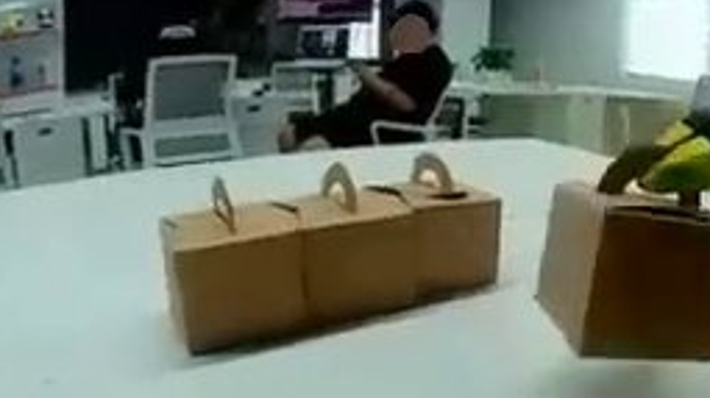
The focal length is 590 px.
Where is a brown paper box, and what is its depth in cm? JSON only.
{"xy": [641, 274], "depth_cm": 29.1}
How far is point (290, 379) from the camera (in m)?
0.379
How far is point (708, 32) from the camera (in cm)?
444.2
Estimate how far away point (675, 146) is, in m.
0.315
